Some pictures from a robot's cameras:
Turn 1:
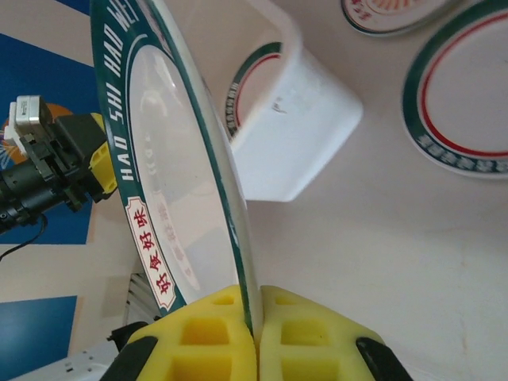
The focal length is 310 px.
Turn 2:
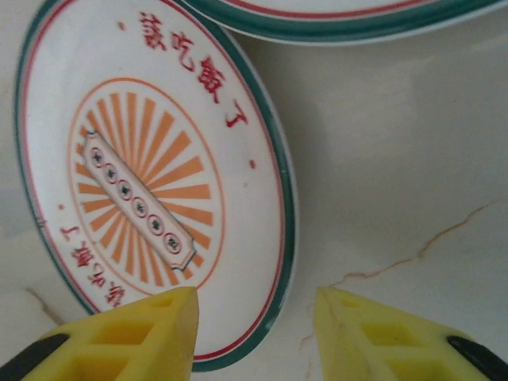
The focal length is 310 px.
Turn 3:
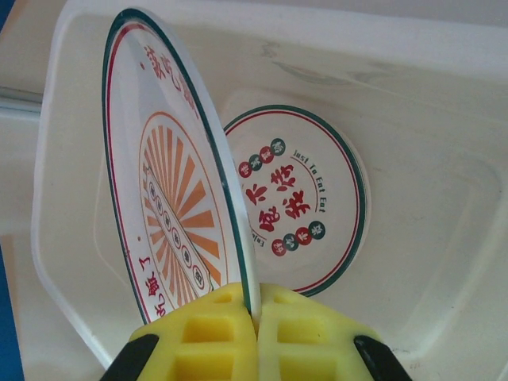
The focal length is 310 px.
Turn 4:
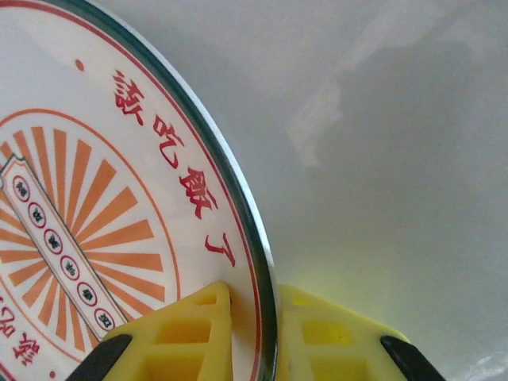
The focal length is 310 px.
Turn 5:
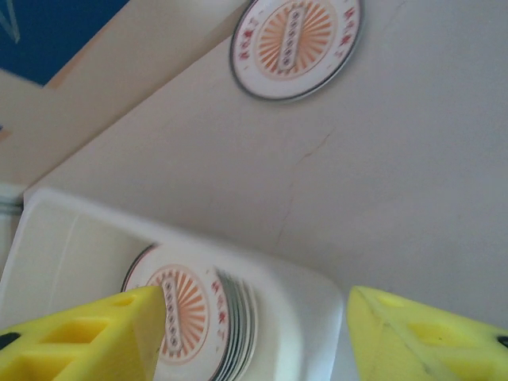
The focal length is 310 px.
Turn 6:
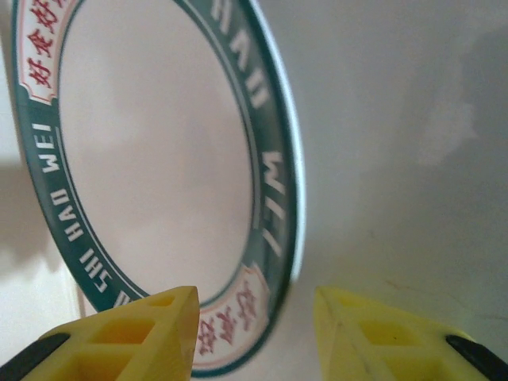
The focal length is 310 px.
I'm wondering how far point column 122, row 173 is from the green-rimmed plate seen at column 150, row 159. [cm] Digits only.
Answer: 2.4
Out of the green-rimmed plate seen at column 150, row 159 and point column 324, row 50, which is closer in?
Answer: point column 324, row 50
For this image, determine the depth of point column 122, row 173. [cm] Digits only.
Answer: 13.4
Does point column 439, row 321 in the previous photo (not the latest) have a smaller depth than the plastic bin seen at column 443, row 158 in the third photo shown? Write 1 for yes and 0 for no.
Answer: 1
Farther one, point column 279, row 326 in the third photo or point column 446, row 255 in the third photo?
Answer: point column 446, row 255 in the third photo
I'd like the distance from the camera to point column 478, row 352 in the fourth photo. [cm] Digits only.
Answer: 7.8
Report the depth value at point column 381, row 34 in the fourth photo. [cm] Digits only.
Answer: 6.7
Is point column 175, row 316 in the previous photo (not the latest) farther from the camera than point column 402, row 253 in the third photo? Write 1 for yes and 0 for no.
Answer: 1
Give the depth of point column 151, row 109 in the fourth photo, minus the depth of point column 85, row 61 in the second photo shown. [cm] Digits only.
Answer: -6.9
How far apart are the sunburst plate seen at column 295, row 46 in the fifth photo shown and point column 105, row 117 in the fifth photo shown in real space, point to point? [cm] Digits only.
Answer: 37.1
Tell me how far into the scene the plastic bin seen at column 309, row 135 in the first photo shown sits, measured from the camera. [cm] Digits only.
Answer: 34.8
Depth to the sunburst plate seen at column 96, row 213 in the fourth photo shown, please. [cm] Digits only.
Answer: 11.1
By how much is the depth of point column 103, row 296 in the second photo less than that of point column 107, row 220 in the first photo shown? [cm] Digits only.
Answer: 58.5
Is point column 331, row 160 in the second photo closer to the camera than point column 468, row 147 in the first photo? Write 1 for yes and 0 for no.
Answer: 1
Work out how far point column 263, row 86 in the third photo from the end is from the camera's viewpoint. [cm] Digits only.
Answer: 8.1
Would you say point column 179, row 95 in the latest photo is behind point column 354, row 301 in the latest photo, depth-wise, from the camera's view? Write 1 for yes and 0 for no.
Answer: 1
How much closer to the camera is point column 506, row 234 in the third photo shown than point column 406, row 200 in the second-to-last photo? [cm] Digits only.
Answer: 8.5
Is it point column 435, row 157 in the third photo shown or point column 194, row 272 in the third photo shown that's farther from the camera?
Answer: point column 435, row 157 in the third photo shown
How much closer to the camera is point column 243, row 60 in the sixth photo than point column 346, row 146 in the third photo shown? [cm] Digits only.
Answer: 17.0
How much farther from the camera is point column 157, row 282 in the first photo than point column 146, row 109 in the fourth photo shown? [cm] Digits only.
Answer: 11.0
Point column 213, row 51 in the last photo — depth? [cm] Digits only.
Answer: 8.7
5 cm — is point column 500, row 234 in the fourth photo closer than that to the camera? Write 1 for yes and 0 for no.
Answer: 0
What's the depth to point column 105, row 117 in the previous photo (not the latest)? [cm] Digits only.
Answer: 56.8
